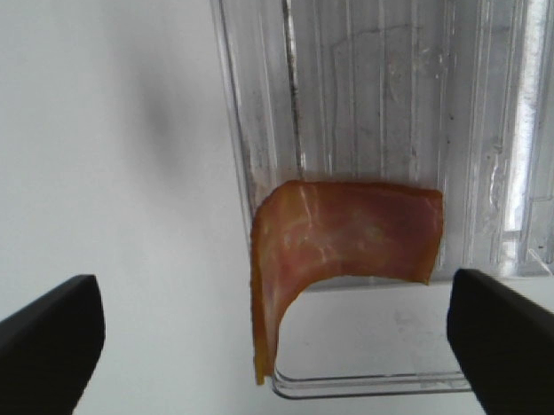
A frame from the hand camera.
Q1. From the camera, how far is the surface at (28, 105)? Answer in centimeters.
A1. 17 centimeters

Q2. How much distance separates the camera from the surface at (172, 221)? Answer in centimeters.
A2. 19 centimeters

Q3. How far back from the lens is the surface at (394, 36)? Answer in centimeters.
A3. 15 centimeters

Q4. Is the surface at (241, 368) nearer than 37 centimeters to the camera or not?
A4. yep

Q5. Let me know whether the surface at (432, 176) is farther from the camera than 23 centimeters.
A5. nope

